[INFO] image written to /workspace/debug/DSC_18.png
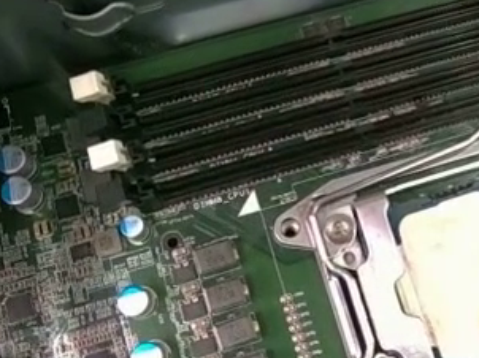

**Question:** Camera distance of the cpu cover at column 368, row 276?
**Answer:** 0.166 m

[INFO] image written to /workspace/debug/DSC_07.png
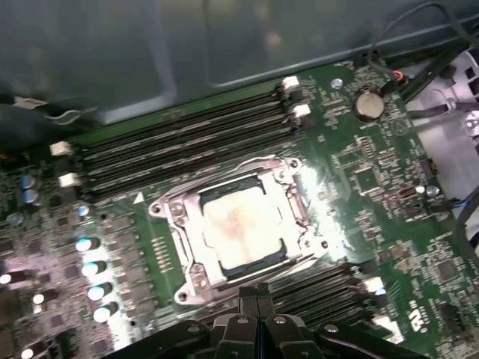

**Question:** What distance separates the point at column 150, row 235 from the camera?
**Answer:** 0.183 m

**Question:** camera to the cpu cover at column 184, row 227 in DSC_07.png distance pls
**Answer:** 0.182 m

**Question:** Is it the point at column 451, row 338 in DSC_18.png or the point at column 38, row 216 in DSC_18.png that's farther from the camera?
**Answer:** the point at column 38, row 216 in DSC_18.png

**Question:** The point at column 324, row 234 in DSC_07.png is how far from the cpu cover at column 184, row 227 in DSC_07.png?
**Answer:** 0.090 m

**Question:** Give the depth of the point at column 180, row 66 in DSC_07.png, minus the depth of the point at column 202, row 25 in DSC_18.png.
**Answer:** -0.028 m

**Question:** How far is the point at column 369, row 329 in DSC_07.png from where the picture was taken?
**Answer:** 0.174 m

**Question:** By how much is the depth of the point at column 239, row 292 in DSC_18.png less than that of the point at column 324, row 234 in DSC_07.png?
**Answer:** 0.026 m

